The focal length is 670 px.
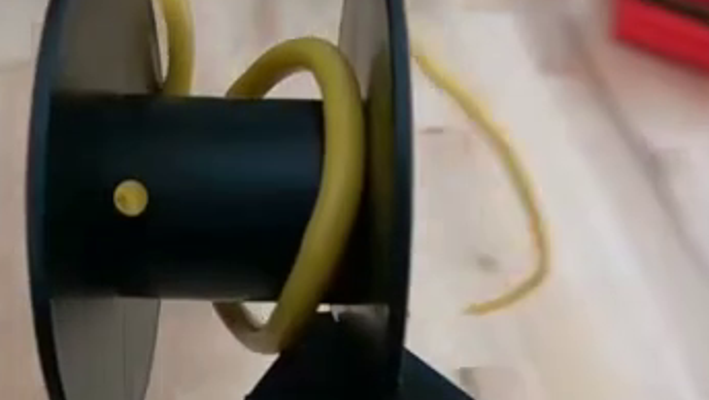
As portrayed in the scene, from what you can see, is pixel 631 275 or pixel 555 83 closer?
pixel 631 275

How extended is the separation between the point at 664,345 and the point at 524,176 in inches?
4.77

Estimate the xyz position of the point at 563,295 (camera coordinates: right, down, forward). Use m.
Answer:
(0.112, 0.053, 0.375)

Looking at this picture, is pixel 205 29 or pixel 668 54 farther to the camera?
pixel 668 54

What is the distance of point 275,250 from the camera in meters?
0.10

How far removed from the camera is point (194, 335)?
305 millimetres

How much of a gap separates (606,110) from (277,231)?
429mm

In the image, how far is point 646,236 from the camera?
417mm

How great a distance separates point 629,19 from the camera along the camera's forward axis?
51.7cm

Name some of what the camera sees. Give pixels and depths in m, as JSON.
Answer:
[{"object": "black spool", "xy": [217, 196], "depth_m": 0.095}]

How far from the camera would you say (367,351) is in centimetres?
8.3

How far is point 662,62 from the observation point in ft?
1.74

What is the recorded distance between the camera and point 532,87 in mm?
476

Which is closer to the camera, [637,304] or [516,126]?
[637,304]

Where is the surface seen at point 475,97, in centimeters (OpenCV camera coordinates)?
(7.7, -6.6, 45.4)

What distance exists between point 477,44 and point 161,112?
0.42m

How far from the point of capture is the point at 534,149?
1.442 ft

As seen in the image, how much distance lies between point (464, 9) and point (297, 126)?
17.27 inches
